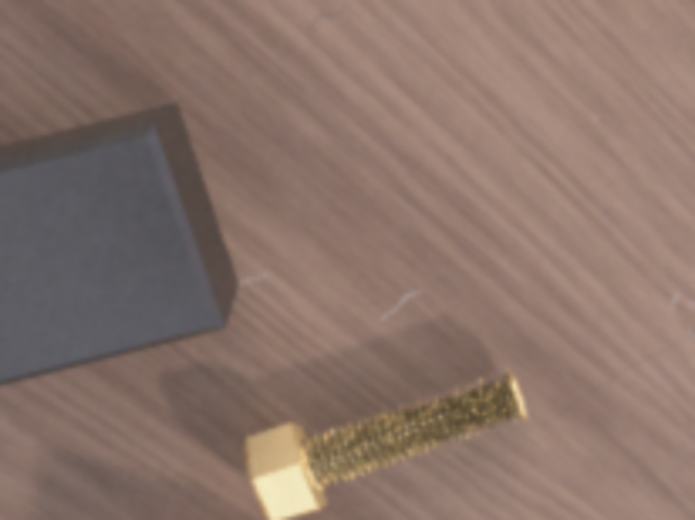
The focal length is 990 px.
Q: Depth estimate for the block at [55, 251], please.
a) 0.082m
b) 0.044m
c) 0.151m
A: c
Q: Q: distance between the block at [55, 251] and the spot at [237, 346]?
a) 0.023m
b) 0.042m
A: b
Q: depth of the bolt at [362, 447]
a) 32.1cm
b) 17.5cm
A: b
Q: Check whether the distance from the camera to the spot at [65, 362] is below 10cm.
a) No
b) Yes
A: a
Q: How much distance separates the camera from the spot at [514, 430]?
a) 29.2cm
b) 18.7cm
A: b
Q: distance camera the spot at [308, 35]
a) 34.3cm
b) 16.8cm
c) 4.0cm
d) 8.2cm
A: b
